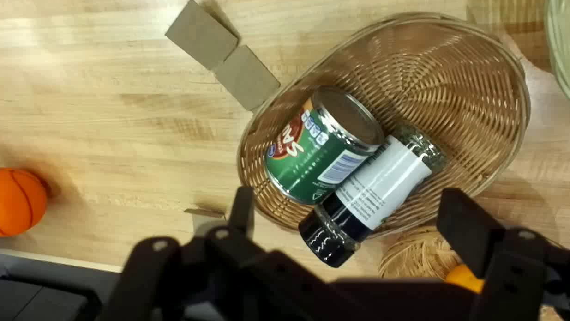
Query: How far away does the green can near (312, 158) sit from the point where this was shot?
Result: Roughly 24.9 cm.
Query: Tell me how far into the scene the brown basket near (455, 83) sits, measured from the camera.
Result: Roughly 25.8 cm.
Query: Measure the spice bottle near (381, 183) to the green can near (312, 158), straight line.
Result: Roughly 5.7 cm.
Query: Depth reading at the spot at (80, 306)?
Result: Roughly 261.0 cm.
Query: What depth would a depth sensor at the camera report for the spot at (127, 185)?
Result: Roughly 42.4 cm.
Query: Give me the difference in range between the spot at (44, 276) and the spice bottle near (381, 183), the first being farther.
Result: Roughly 242.8 cm.
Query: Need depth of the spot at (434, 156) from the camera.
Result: Roughly 25.1 cm.
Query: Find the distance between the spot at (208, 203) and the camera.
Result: Roughly 40.7 cm.
